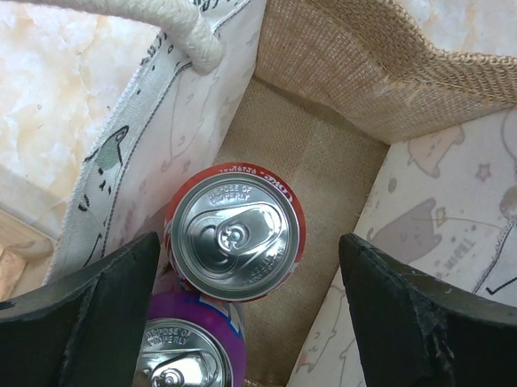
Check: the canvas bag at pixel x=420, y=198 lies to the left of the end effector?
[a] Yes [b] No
[b] No

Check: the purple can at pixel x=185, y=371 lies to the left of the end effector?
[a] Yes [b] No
[a] Yes

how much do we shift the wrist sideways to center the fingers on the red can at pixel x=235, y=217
left: 0.6 centimeters

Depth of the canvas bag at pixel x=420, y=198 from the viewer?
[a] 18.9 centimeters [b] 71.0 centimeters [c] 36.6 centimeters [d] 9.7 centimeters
[a] 18.9 centimeters

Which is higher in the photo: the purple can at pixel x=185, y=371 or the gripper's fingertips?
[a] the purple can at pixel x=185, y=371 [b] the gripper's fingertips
[b] the gripper's fingertips

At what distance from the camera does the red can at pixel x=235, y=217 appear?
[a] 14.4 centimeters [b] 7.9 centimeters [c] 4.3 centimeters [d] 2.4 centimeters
[a] 14.4 centimeters

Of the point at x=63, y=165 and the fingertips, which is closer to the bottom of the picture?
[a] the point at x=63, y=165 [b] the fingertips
[b] the fingertips

